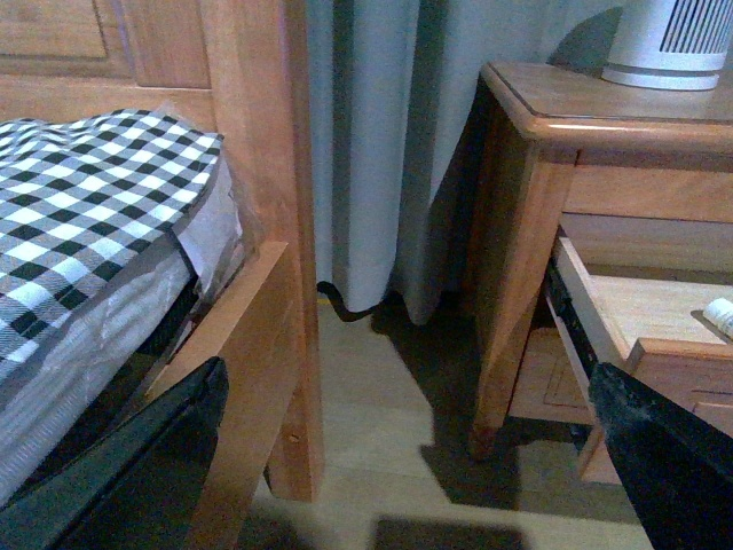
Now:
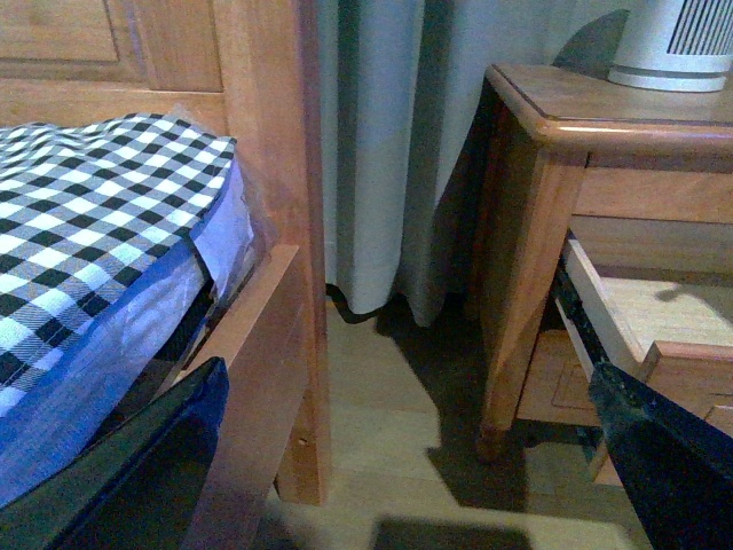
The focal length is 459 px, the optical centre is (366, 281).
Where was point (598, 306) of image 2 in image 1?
[586, 303]
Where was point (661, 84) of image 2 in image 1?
[654, 82]
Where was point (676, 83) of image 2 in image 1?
[668, 81]
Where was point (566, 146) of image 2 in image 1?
[556, 143]
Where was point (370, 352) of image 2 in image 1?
[365, 350]
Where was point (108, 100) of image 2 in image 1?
[96, 96]
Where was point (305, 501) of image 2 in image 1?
[296, 498]
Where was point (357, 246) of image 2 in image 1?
[353, 244]
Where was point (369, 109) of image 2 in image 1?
[363, 107]
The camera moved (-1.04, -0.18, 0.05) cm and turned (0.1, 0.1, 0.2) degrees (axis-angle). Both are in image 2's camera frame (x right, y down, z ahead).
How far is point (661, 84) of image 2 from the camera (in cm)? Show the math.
Match in image 1: (654, 82)
Lens distortion: small
Corrected for the turn = (654, 82) rotated by (-0.1, -0.1, -0.2) degrees = (652, 82)
Shift in x = 652 − 661 = -9 px, too small to triangulate
Depth ≈ 52.6 cm
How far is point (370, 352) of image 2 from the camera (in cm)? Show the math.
Match in image 1: (365, 350)
Lens distortion: small
Corrected for the turn = (365, 350) rotated by (-0.1, -0.1, -0.2) degrees = (364, 351)
Shift in x = 364 − 370 = -6 px, too small to triangulate
Depth ≈ 86.0 cm
